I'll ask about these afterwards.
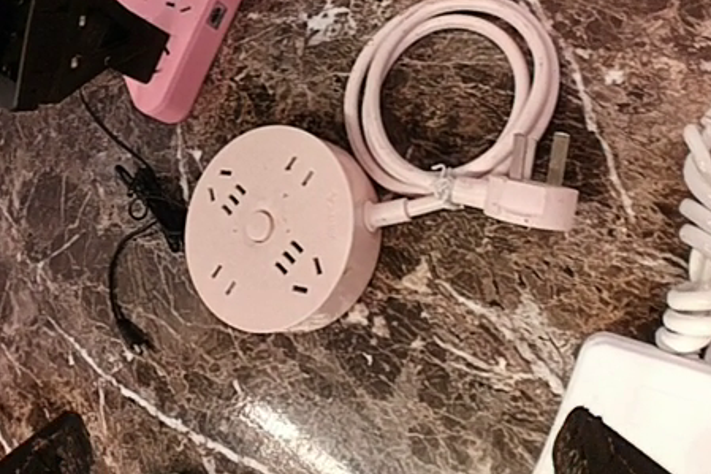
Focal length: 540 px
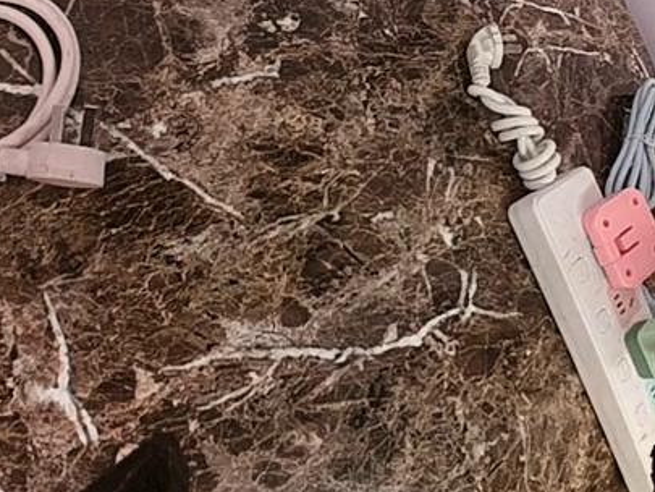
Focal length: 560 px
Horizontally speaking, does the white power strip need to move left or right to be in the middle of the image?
Left.
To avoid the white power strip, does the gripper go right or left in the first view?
Left.
